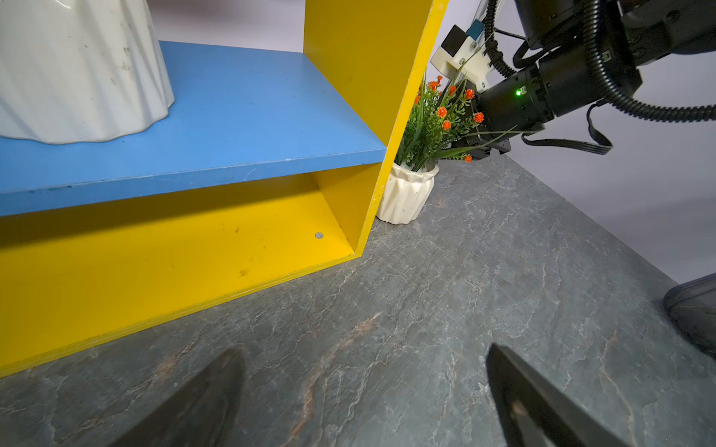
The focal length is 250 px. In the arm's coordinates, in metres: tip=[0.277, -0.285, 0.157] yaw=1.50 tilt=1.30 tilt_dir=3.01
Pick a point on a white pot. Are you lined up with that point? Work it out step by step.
White pot: at (85, 87)
Where the gripper would land if it went straight down: (317, 435)
Gap right in the image ≈ -0.146 m
Gap up in the image ≈ 0.096 m
Image right, in the arm's axes = (cos(yaw), sin(yaw)) = (cos(1.50), sin(1.50)) = (0.071, 0.997)
Image up, in the arm's axes = (-sin(yaw), cos(yaw)) = (-0.997, 0.071)
Move = gap right · image right + gap up · image up = -0.146 · (0.071, 0.997) + 0.096 · (-0.997, 0.071) = (-0.106, -0.139) m
New position = tip + move = (0.277, -0.285) + (-0.106, -0.139) = (0.171, -0.424) m
Distance to move = √((-0.106)² + (-0.139)²) = 0.175 m
Lined up (within 0.02 m)? 0.175 ≥ 0.02, so no
